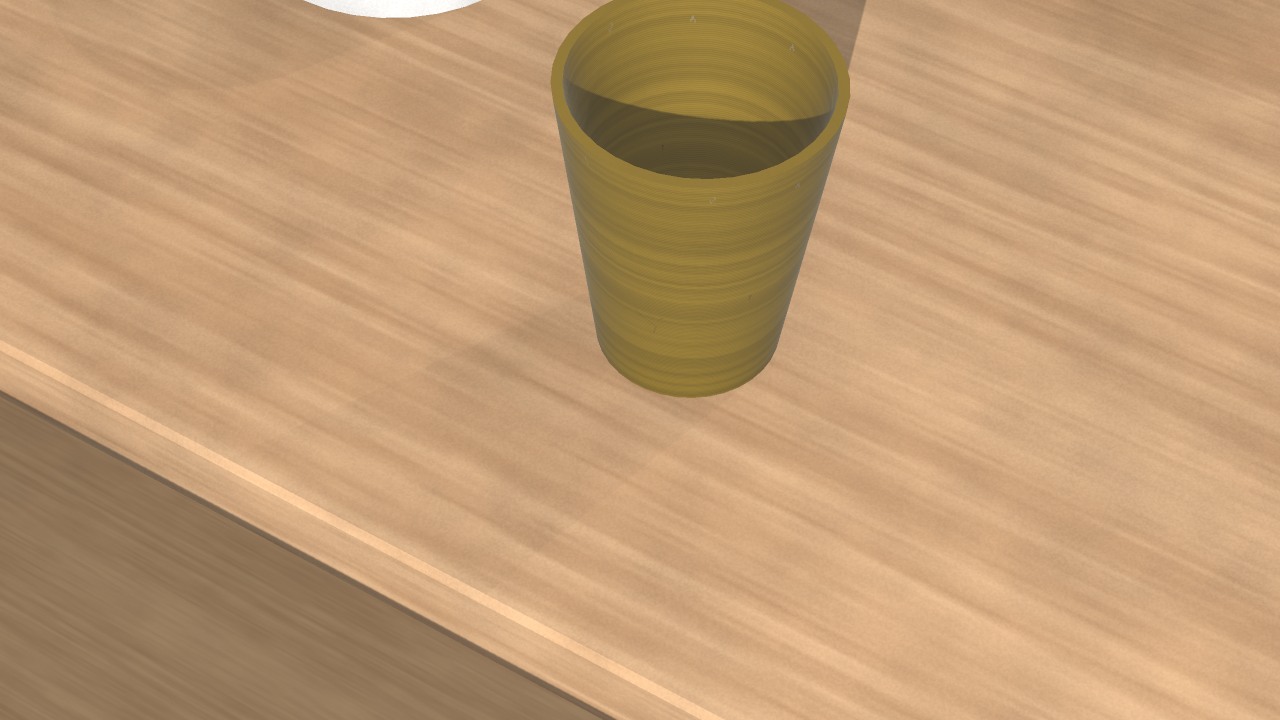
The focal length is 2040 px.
In the comparison between point column 5, row 421 and point column 1108, row 597, the closer to the camera is point column 1108, row 597.
In the comparison between point column 377, row 644 and the cup @ column 696, row 115, the closer to the camera is the cup @ column 696, row 115.
Measured in 3D, the distance from point column 597, row 668 to the cup @ column 696, row 115 is 0.155 m.
